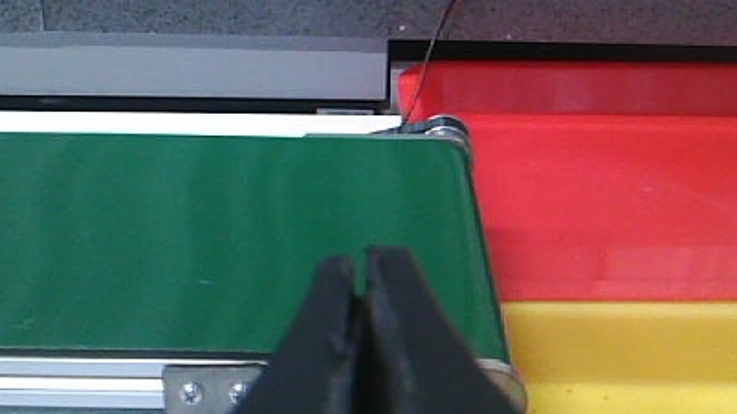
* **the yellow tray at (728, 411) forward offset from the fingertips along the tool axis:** 192 millimetres.
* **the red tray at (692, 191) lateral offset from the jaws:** Right: 186 millimetres.
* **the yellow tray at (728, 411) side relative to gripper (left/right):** Right.
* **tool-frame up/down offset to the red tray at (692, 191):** Down: 171 millimetres.
